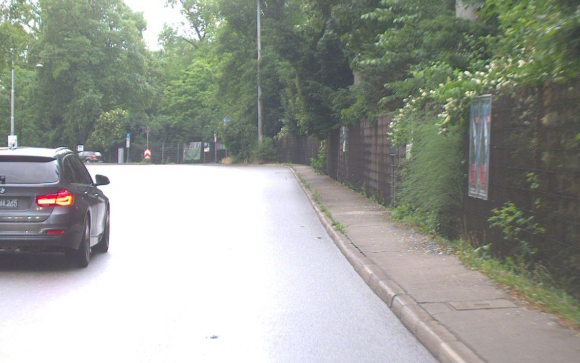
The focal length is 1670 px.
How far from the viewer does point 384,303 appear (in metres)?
16.0

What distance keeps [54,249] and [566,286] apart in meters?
7.56

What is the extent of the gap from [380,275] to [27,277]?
12.8 ft

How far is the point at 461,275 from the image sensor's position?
1715 centimetres

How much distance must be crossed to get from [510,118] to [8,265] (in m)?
6.22

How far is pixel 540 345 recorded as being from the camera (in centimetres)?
1153

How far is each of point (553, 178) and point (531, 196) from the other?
123 cm

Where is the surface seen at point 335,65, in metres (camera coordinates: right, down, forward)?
(1.53, -3.87, 56.00)

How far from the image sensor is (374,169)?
43.5 m

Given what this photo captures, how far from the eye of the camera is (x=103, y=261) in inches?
829

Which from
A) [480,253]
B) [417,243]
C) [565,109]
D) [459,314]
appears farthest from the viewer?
[417,243]

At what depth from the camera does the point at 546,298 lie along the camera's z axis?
13630 mm

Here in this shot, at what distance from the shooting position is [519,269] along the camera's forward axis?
1620 centimetres

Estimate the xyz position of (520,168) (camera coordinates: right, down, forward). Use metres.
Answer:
(2.43, -0.13, 17.65)

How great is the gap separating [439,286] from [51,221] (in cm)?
489

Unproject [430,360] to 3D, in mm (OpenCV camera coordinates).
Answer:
(1004, 1272, 11985)

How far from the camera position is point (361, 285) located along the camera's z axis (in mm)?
17654

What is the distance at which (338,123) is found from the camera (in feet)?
186

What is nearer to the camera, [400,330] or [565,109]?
[400,330]

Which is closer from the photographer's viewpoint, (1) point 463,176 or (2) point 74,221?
(2) point 74,221

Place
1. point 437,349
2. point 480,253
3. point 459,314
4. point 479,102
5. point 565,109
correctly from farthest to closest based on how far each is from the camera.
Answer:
point 479,102, point 480,253, point 565,109, point 459,314, point 437,349

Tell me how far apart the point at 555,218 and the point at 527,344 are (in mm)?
4255

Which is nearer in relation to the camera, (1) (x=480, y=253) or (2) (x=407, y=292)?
(2) (x=407, y=292)
